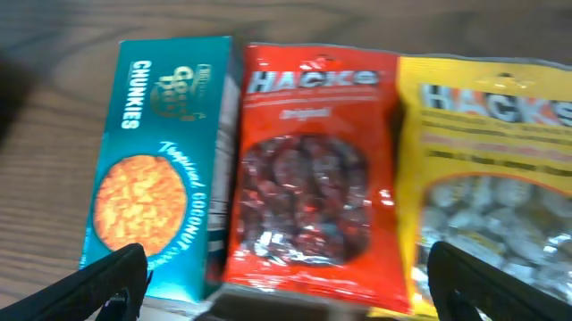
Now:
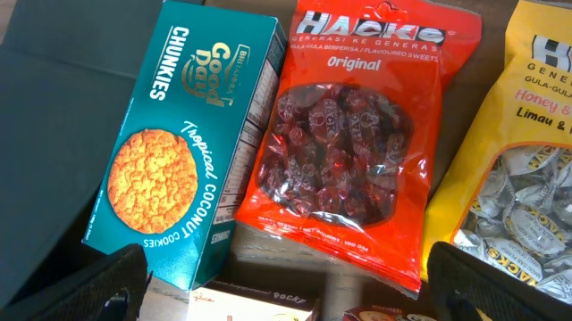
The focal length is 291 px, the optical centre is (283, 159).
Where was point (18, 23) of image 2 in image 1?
out of view
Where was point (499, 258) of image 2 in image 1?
hidden
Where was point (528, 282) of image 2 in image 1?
hidden
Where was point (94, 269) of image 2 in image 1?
on the gripper
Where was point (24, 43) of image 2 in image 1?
out of view
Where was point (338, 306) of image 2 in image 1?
out of view
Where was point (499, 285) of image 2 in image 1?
on the gripper
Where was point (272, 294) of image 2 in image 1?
out of view
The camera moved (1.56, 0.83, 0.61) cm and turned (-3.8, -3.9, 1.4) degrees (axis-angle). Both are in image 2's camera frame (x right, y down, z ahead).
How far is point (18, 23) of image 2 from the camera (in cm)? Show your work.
In image 1: out of view, so can't triangulate
Depth ≈ 27.4 cm
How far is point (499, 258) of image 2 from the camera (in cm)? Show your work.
In image 1: hidden, so can't triangulate
Depth ≈ 13.7 cm
